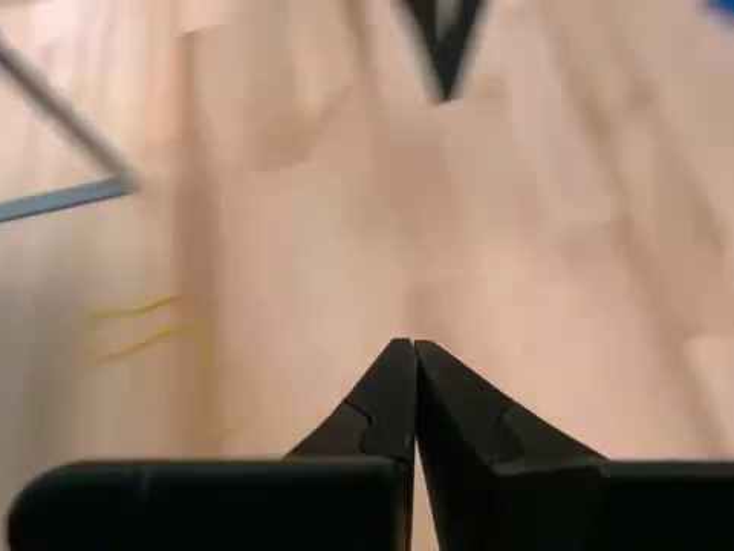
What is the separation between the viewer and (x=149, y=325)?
30.3 cm

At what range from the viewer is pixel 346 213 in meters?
0.316

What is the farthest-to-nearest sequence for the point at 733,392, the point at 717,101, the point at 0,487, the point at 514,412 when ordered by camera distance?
the point at 717,101 → the point at 0,487 → the point at 733,392 → the point at 514,412

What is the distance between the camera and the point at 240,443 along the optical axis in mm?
267

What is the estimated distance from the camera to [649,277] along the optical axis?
0.901 feet

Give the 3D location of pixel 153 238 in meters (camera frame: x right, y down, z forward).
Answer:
(-0.141, -0.025, 0.328)

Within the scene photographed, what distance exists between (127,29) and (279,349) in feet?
1.046

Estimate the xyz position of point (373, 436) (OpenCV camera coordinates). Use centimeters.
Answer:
(0.1, 2.1, 6.4)

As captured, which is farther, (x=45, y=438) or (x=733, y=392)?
(x=45, y=438)

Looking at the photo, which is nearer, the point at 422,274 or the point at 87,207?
the point at 422,274

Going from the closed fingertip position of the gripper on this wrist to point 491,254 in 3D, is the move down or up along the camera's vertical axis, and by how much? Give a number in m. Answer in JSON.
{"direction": "up", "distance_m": 0.032}

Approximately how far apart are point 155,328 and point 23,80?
151 mm

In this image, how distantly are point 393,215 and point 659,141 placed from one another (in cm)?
17.4

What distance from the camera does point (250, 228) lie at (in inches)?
12.63

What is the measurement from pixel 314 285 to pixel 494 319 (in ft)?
0.352

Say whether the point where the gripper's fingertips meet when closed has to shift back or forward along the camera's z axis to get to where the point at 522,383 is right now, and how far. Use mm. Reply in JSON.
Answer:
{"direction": "forward", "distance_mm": 151}

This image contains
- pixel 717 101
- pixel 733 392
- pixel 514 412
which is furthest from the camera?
pixel 717 101

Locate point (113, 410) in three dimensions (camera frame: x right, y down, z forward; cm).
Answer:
(-14.6, 7.8, 28.4)

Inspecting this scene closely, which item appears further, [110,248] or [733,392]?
[110,248]

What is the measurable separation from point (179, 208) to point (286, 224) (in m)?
0.078

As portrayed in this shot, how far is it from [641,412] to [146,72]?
1.360 feet

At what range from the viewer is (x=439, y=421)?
0.255 ft

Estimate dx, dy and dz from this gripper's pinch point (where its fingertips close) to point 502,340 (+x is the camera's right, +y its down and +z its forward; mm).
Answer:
(64, 16, 162)

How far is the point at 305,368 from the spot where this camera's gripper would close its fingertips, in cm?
17.9

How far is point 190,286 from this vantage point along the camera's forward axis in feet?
1.016

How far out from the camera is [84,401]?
288mm

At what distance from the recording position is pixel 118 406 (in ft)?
0.933
